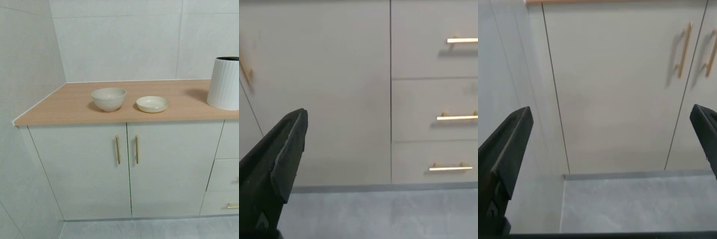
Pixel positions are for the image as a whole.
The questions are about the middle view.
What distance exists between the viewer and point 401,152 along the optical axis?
754mm

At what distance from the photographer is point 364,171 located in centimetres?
82.4

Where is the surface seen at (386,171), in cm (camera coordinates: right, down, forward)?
(9.8, 17.6, 81.5)

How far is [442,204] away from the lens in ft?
2.843

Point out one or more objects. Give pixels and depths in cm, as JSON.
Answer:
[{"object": "drawers", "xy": [472, 69], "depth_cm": 57.7}]

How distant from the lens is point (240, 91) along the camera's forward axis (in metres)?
0.672

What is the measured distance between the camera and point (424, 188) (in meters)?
0.913

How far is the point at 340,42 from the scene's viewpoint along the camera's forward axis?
562 mm

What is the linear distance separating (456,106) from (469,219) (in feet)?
1.434

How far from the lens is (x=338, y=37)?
0.555 metres

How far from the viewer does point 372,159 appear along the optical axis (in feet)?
2.567

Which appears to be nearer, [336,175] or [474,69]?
[474,69]

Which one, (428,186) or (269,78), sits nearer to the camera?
(269,78)

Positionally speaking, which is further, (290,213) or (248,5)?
(290,213)

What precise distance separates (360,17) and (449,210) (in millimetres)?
709

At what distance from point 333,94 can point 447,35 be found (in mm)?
313

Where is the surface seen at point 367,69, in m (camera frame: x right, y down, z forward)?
(0.024, -0.120, 0.597)

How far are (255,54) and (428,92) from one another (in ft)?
1.406
